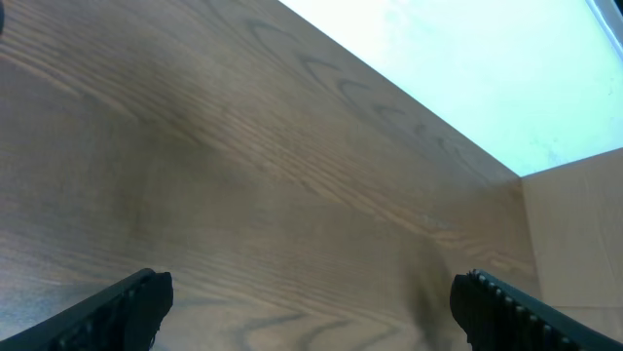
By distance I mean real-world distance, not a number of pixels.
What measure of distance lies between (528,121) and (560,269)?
1.427ft

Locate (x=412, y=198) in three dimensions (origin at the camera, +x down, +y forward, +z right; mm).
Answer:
(46, 660, 206)

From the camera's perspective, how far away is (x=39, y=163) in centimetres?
31.3

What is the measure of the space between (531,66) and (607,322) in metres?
0.654

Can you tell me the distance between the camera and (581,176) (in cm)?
91.7

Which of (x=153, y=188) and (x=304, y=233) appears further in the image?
(x=304, y=233)

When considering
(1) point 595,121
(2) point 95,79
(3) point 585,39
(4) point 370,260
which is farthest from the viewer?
(1) point 595,121

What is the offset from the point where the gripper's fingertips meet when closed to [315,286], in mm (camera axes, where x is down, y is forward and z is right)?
(127, 366, 4)

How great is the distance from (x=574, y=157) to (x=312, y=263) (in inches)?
36.23

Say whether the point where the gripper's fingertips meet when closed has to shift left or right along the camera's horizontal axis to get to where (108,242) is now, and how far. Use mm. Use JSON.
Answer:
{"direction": "left", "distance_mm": 213}

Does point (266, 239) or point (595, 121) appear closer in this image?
point (266, 239)

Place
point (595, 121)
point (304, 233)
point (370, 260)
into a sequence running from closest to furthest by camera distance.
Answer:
point (304, 233) < point (370, 260) < point (595, 121)

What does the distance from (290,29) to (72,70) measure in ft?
1.193

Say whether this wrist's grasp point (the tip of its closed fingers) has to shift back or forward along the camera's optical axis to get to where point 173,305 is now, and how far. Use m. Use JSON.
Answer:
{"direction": "forward", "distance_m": 0.251}

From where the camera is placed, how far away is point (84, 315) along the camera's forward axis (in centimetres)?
6.6

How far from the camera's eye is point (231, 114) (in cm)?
46.2

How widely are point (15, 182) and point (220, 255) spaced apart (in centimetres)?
21.4

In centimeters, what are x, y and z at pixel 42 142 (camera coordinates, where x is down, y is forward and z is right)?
(-3.4, 31.9, -27.7)

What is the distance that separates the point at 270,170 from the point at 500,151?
2.570 feet

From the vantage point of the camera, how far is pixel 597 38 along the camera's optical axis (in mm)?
597

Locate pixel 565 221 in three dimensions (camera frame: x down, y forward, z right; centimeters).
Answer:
(13.3, 91.3, 73.5)

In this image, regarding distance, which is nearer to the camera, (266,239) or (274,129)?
(266,239)

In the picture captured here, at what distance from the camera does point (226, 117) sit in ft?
1.491

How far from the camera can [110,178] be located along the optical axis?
1.135ft

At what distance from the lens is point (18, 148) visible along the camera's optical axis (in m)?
0.307

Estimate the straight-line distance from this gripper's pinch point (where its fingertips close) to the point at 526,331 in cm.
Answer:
5.5

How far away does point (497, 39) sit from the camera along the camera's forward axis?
0.617 meters
